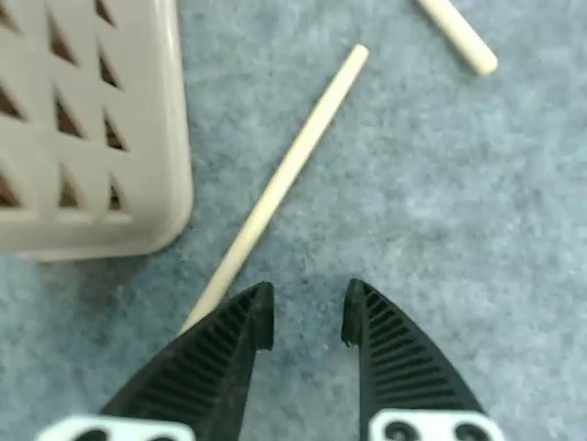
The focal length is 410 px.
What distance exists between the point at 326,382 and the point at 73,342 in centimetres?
8.4

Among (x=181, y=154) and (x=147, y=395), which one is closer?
(x=147, y=395)

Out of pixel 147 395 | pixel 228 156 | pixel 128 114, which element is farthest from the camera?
pixel 228 156

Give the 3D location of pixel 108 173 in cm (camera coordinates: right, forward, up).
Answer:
(-4.6, 9.9, 1.1)

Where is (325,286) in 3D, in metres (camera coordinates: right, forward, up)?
(0.006, 0.123, -0.019)

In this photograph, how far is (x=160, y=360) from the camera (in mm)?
88

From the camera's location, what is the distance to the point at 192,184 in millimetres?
129

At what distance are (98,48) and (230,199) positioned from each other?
0.053m

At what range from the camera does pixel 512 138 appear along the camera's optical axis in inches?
4.50

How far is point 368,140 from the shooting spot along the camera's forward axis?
0.121 m

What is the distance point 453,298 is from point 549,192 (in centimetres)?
3.9

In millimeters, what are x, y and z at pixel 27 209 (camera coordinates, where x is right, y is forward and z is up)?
(-53, 80, 2)

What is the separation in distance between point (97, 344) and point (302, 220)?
0.260 feet

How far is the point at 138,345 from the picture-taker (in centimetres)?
13.4

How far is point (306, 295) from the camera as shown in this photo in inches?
4.90

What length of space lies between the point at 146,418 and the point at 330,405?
6.3 cm

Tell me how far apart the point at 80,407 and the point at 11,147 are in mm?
100

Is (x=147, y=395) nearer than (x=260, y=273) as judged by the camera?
Yes

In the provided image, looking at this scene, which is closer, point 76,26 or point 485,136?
point 76,26

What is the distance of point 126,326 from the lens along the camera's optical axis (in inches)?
5.29

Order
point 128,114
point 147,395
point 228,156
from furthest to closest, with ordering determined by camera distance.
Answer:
point 228,156, point 128,114, point 147,395

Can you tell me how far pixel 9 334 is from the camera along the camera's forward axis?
0.466ft

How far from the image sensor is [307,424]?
4.89 inches
